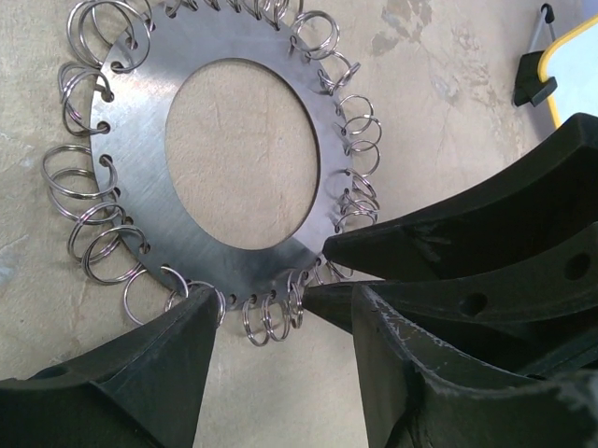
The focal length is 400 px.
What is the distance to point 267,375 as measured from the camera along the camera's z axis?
0.19 meters

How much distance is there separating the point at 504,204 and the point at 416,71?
0.574ft

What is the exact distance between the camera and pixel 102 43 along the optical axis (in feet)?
0.47

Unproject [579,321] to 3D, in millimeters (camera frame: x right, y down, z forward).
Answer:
(75, 26, 105)

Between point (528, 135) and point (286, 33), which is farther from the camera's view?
point (528, 135)

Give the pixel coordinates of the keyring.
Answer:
(137, 159)

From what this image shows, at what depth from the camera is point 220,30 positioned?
0.583ft

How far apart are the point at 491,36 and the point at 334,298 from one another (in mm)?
348

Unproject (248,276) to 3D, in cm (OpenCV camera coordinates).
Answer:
(-2.3, 2.4, 18.4)

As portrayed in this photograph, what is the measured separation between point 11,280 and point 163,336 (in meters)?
0.07

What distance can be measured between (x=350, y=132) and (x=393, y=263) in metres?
0.09

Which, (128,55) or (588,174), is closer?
(588,174)

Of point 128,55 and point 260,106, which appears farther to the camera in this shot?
point 260,106

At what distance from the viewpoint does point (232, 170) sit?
18.1 centimetres

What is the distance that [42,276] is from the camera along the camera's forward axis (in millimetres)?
130

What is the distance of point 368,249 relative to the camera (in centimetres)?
18.8

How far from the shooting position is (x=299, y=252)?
8.11 inches

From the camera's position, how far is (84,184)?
0.457 feet
